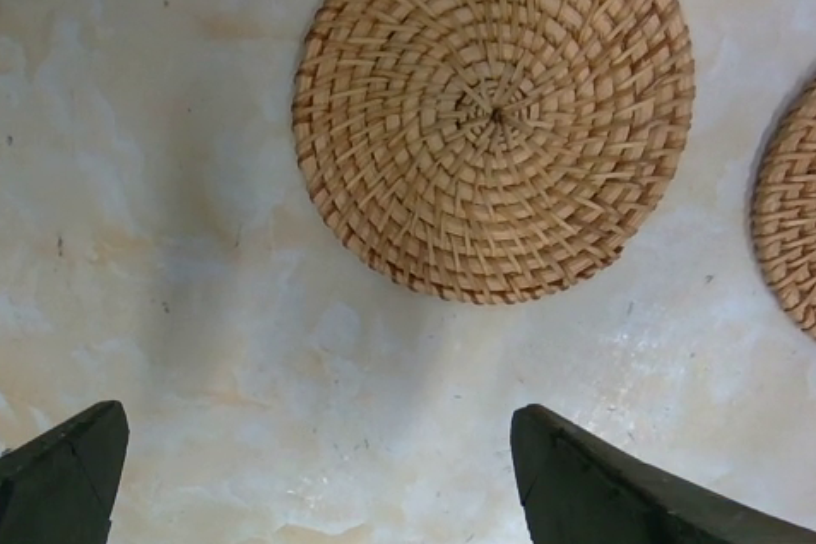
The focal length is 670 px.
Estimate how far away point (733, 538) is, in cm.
7.5
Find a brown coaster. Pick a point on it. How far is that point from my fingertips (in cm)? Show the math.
Where the fingertips would meet: pixel (319, 422), depth ~ 14.9 cm
Brown coaster: pixel (495, 82), depth ~ 17.9 cm
Forward = object depth - fingertip depth = 17.9 - 14.9 = 3.0 cm
Right of the fingertips ~ 4.8 cm
Down from the fingertips ~ -8.7 cm
Distance = sqrt(forward**2 + right**2 + down**2) = sqrt(3.0**2 + 4.8**2 + (-8.7)**2) = 10.4 cm
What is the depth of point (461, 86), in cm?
17.9
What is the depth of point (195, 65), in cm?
19.1
